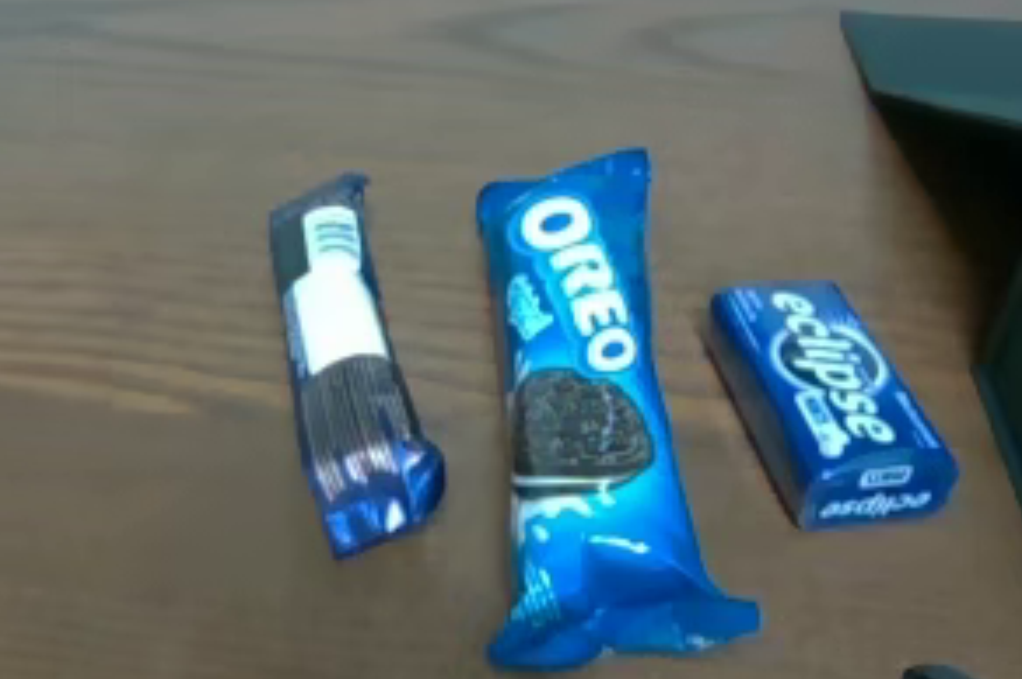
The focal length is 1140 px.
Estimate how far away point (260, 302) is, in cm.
37.5
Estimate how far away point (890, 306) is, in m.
0.365
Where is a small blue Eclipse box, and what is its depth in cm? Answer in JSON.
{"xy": [862, 463], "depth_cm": 28.5}
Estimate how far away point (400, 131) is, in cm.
45.5
